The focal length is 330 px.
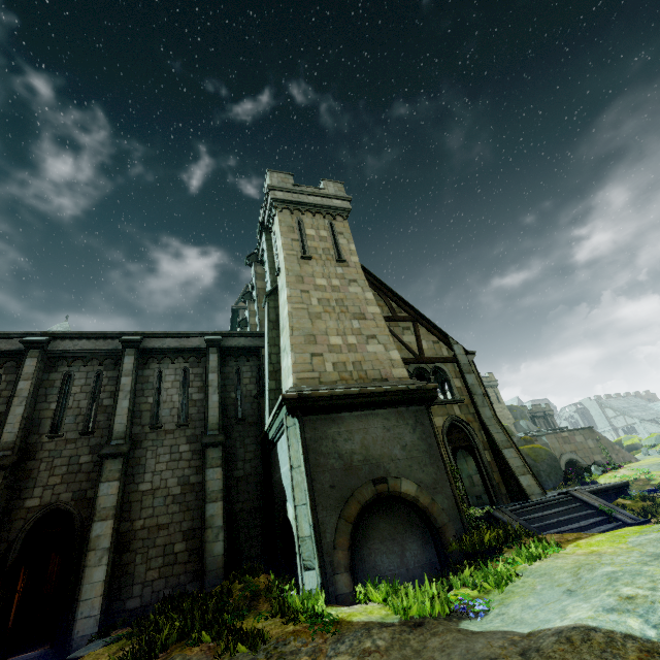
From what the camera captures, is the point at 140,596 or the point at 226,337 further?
the point at 226,337

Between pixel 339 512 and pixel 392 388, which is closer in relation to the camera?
pixel 339 512

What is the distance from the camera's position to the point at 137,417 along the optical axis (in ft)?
42.3

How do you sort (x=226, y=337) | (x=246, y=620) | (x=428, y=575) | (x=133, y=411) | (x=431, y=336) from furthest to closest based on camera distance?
1. (x=431, y=336)
2. (x=226, y=337)
3. (x=133, y=411)
4. (x=428, y=575)
5. (x=246, y=620)

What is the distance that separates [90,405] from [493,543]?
1424cm

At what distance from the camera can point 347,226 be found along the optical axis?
52.5 feet

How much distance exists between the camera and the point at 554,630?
4.36 m

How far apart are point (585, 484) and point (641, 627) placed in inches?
1036

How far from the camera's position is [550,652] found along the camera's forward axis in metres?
3.94

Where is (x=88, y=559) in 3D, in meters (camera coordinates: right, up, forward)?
(-7.05, -6.69, 9.62)

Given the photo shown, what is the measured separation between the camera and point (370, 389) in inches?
407

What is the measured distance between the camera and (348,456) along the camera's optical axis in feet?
30.6

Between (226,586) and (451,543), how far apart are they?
249 inches

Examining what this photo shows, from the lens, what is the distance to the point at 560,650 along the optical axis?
3.92 m

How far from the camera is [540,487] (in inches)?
549

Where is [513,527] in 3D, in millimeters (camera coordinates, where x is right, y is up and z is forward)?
(5174, -5582, 9328)

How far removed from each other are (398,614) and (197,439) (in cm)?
990

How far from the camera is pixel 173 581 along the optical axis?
10453 mm

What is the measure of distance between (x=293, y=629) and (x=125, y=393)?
10.4 metres

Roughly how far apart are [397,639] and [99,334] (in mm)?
14531

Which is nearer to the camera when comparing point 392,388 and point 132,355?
point 392,388

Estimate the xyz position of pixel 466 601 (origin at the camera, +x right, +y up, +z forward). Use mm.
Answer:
(2535, -5040, 6121)

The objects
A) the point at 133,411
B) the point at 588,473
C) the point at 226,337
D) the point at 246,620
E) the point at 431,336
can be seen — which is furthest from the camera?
the point at 588,473
